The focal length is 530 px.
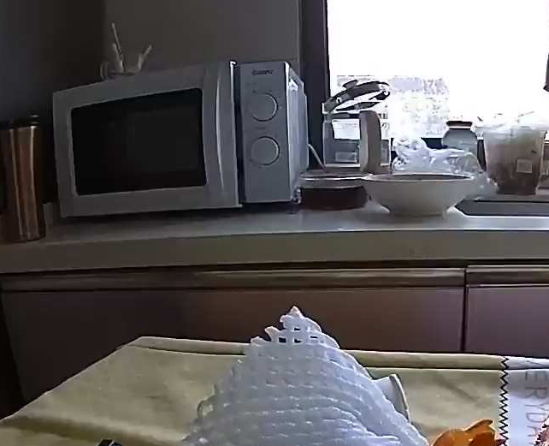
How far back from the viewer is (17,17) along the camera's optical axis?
2.867 feet

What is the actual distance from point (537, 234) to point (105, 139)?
0.731 m

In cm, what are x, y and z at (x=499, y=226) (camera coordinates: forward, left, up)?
(65.6, -29.8, 0.1)

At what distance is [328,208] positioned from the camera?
2.918 ft

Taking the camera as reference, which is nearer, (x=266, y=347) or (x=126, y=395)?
(x=266, y=347)

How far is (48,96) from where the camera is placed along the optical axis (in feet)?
3.306

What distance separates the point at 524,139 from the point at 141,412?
976 mm

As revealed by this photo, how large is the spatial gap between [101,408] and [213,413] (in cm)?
19.7

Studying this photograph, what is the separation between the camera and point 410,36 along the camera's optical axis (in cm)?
126.3

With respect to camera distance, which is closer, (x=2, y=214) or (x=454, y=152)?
(x=2, y=214)

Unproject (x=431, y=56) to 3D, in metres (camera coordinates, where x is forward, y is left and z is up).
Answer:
(1.259, -0.386, 0.435)

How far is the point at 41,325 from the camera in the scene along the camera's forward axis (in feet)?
2.507

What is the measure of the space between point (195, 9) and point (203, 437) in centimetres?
117.9

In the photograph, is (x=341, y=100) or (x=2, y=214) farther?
(x=341, y=100)

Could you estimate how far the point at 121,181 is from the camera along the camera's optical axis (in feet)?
3.017

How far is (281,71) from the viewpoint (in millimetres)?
858

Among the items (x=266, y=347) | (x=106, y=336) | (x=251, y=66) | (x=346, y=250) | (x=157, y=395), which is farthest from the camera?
(x=251, y=66)

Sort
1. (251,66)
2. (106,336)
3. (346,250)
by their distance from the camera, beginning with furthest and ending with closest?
(251,66) → (106,336) → (346,250)

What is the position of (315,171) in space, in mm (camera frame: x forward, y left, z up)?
(1047, -80, 103)

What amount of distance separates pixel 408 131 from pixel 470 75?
0.800 ft

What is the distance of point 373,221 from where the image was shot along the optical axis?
73.1cm

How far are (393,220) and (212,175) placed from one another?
301 millimetres

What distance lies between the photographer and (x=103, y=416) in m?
0.377
